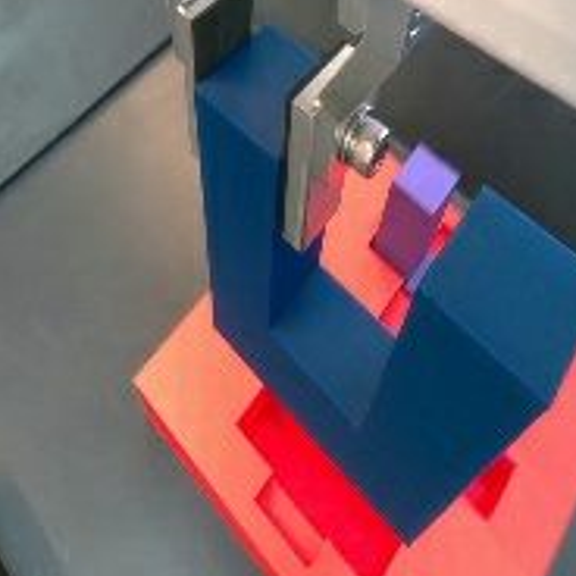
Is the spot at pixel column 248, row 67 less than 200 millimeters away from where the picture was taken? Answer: yep
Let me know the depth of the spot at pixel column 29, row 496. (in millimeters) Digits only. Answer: 322
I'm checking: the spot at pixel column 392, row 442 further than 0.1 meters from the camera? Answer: yep
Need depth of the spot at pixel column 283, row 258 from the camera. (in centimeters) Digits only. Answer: 15.5
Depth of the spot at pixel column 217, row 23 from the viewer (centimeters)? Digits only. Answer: 12.8
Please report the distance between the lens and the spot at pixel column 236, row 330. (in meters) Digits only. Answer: 0.196
